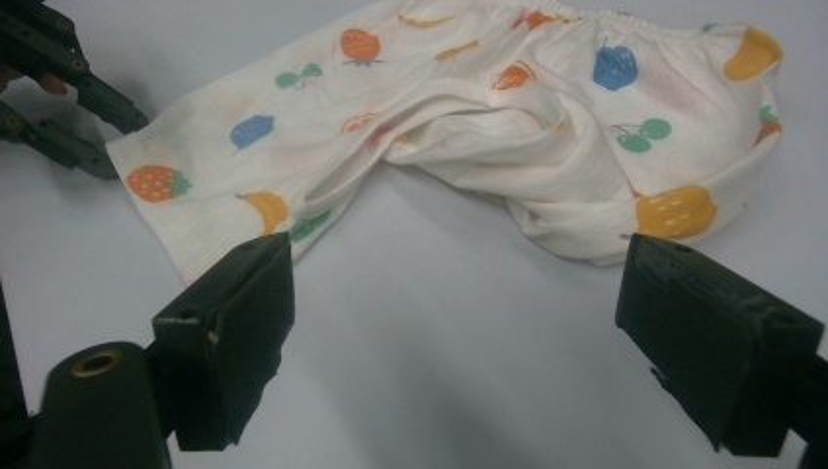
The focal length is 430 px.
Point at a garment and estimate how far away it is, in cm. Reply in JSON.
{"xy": [508, 108], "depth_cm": 22.5}
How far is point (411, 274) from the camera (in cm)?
18.4
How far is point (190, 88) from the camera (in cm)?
28.4
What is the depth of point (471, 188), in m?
0.19
